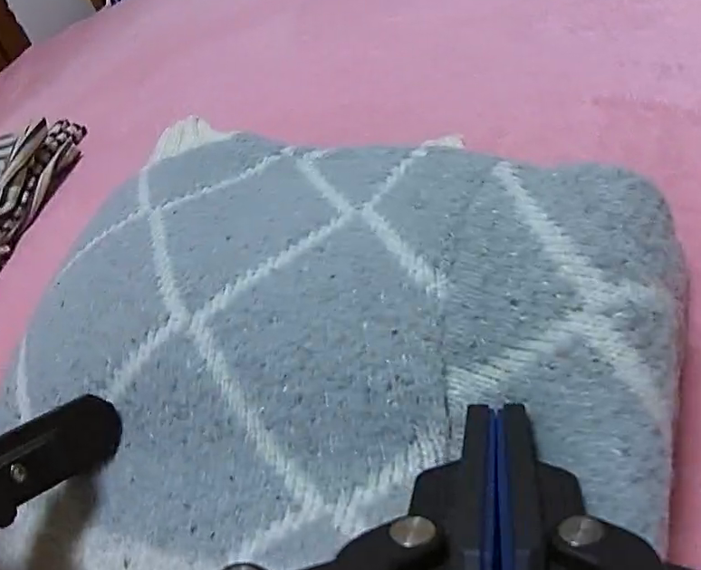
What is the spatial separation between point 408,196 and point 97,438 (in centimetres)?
11.5

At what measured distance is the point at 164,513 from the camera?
0.431ft

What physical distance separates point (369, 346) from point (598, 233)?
0.205 ft

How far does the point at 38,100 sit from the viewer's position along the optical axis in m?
1.010

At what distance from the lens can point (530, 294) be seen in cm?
12.4

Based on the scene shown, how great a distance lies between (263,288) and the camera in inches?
6.21

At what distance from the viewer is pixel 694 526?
0.376 ft

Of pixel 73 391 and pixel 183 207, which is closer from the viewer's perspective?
pixel 73 391

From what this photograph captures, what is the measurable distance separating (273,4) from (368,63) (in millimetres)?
336

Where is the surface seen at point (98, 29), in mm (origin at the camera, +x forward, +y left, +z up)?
(1300, 735, 667)

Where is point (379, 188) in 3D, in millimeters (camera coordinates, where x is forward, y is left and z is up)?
(173, -9, 30)

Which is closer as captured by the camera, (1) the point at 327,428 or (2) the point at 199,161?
(1) the point at 327,428

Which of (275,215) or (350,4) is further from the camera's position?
(350,4)

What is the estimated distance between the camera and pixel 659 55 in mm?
240

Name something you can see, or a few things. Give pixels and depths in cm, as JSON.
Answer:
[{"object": "grey diamond-patterned sweater", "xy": [333, 304], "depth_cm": 14.5}]

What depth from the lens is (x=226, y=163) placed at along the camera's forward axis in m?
0.219

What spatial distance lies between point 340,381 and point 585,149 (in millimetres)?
155

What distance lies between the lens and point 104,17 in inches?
55.18
